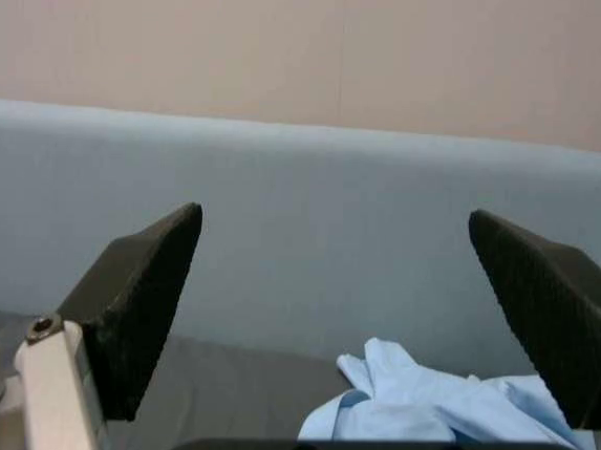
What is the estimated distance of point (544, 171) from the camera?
544mm

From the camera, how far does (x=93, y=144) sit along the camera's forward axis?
0.606 meters

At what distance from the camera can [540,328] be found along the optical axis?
91 millimetres

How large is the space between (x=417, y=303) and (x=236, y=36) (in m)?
0.597

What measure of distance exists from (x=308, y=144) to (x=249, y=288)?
8.78 inches

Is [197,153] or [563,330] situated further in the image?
[197,153]

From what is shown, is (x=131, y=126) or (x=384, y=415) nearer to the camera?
(x=384, y=415)

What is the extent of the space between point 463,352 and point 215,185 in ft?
1.602

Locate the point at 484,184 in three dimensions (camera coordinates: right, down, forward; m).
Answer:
(0.301, -0.051, 0.549)

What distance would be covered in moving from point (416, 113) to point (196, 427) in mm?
662

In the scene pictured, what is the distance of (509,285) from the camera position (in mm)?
103

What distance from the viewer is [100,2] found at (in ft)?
2.631

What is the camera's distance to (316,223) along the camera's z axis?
1.924ft

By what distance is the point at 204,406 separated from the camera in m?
0.551

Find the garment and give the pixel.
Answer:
(435, 408)

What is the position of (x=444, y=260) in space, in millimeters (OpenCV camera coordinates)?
(245, 45, 574)

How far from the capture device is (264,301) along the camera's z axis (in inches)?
24.59

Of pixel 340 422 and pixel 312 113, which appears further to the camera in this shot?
pixel 312 113
